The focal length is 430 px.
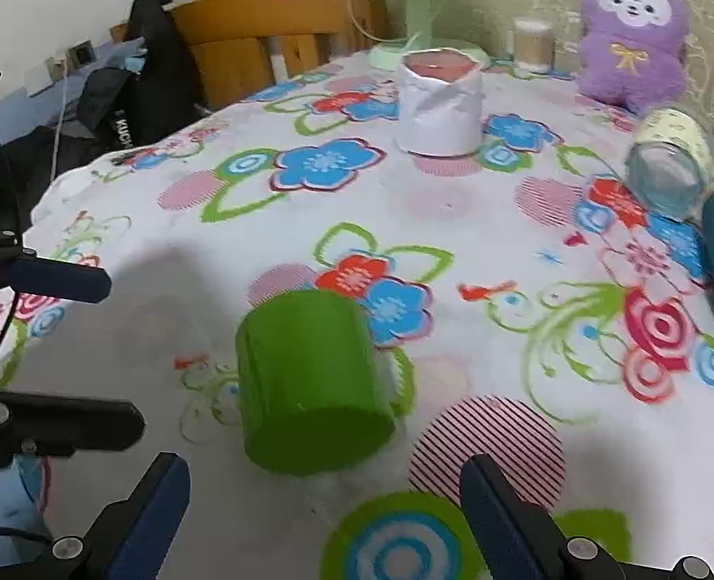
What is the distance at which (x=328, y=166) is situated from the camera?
0.321 meters

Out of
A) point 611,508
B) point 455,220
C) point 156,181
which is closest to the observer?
point 611,508

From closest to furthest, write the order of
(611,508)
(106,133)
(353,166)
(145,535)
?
(145,535)
(611,508)
(353,166)
(106,133)

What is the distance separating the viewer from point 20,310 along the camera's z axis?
0.239 m

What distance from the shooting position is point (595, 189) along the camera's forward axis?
27.6 centimetres

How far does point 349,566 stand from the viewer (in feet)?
0.399

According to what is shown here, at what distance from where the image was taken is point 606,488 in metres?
0.131

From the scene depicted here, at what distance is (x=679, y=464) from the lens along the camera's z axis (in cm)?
13.1

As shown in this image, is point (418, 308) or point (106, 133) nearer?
point (418, 308)

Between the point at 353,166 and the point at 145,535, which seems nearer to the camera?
the point at 145,535

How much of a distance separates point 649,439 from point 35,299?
1.212 feet

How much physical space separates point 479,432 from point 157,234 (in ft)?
0.802

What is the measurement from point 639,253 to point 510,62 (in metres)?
0.457

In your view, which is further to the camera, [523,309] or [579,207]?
[579,207]

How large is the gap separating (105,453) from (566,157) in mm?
370

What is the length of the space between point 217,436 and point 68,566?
4.33 inches

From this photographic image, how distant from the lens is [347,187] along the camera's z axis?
0.294m

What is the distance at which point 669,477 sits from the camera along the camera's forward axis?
0.128 m

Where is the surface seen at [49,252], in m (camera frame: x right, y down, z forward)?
(-0.250, -0.040, 0.290)

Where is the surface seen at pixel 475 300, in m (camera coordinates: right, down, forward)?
(0.058, 0.004, 0.205)

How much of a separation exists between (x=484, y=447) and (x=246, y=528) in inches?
3.66

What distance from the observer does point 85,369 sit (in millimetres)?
194

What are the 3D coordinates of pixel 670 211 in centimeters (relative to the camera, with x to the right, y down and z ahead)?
(22.2, -6.4, 24.5)
